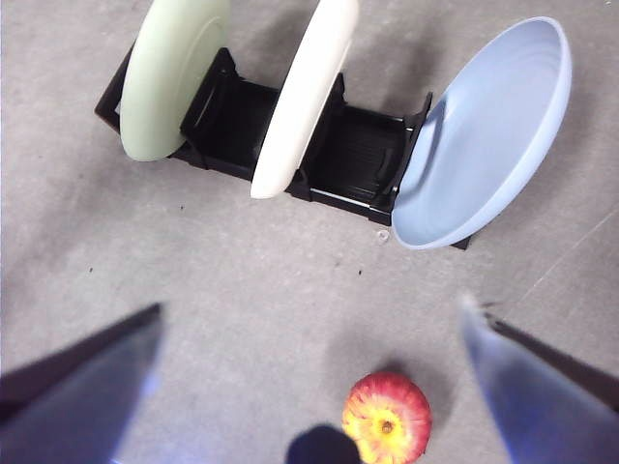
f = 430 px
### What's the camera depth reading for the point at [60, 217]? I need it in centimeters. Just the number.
52.0

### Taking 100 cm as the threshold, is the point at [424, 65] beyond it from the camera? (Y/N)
N.

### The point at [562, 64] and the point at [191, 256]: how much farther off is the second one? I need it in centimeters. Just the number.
23.6

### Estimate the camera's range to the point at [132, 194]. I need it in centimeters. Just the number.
51.1

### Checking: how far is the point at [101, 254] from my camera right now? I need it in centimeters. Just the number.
49.3

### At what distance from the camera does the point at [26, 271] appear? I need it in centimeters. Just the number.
50.5

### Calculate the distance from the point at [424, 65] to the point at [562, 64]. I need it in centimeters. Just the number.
28.0

